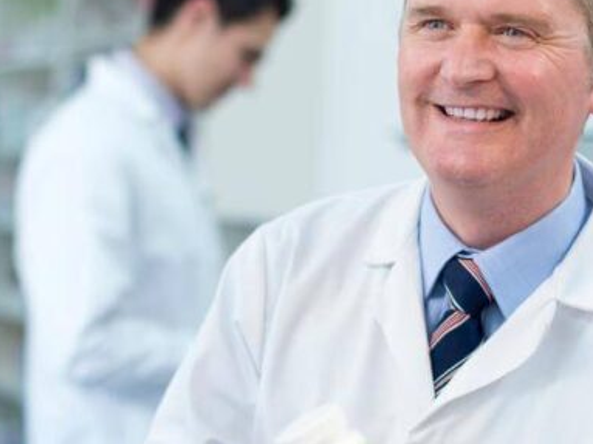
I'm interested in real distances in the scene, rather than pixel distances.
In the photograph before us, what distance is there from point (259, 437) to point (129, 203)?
5.95 ft

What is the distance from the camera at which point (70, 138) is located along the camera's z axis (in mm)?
3665

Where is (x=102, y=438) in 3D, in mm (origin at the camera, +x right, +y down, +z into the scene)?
(-465, 521, 3648)

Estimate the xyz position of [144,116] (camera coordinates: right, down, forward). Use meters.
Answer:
(-0.37, -0.26, 3.75)

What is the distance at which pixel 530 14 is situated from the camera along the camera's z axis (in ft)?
5.89

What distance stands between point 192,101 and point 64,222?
0.57 meters

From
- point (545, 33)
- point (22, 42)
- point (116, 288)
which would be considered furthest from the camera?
point (22, 42)

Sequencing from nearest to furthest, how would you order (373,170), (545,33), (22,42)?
1. (545,33)
2. (373,170)
3. (22,42)

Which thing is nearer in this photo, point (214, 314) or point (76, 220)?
point (214, 314)

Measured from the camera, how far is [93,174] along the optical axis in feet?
11.6

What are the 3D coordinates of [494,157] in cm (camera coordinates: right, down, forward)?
(23, -8, 178)

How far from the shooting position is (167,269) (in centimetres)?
368

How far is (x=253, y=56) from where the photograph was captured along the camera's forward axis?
3.90 meters

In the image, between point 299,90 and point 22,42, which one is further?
point 22,42

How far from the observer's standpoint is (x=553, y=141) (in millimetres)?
1817

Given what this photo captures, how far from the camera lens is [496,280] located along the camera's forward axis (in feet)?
5.94

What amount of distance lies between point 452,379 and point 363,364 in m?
0.12

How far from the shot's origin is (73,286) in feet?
11.4

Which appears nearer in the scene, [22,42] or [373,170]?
[373,170]

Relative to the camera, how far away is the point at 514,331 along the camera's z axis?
1741 mm

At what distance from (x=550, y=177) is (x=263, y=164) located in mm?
3737

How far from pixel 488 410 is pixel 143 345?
71.1 inches

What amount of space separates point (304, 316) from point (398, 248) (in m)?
0.14
